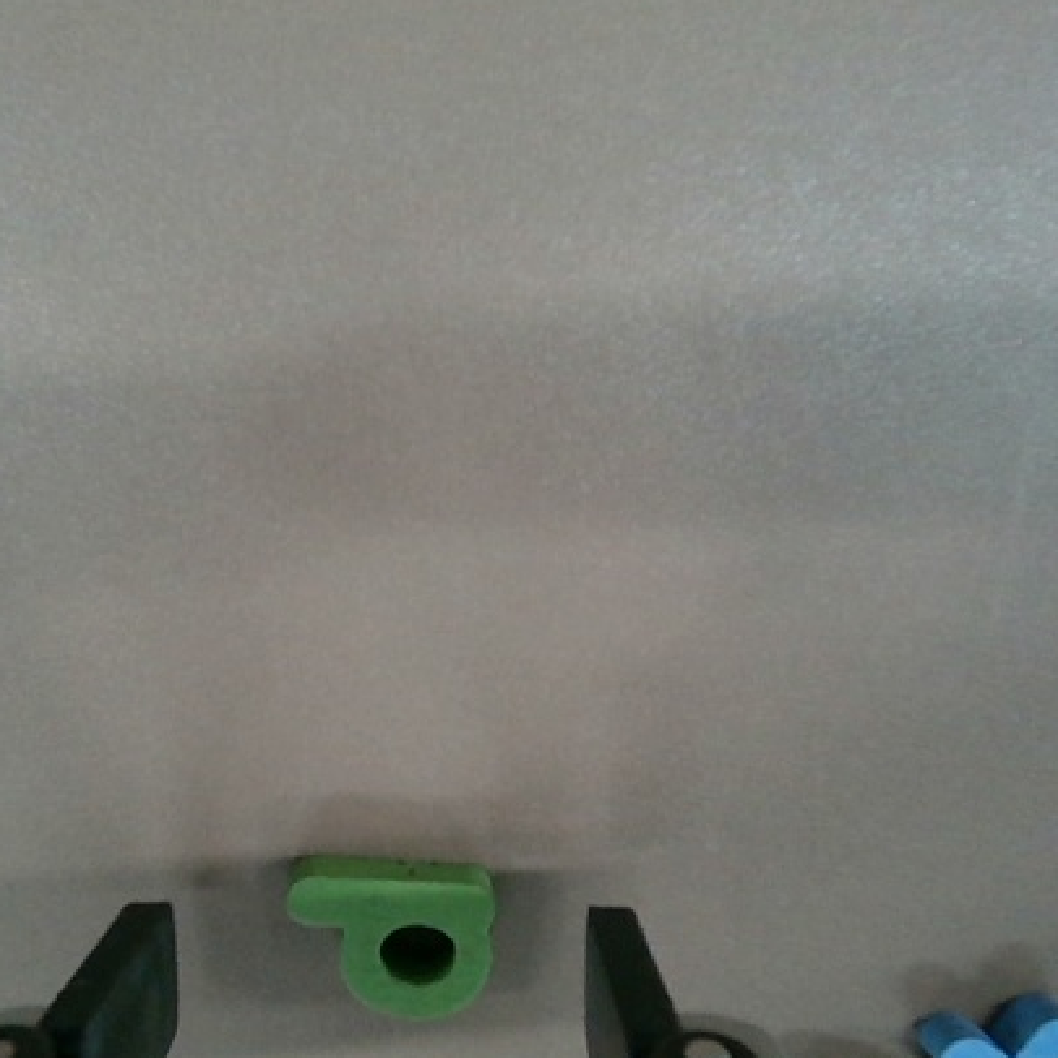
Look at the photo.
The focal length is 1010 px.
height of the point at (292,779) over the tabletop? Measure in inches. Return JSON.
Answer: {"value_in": 0.0}
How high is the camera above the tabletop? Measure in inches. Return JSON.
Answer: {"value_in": 5.9}
